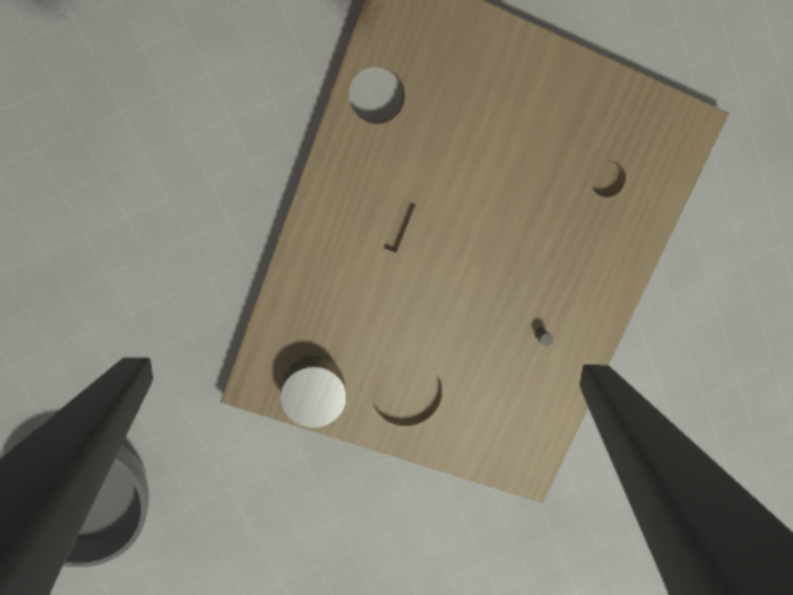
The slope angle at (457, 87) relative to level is 0°.
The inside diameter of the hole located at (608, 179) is 14 mm.
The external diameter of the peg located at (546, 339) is 5 mm.
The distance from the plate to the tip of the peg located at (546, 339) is 8 mm.
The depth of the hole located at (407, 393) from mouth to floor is 5 mm.
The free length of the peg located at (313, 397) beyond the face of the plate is 13 mm.
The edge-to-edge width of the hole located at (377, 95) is 21 mm.
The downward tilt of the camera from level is 74°.
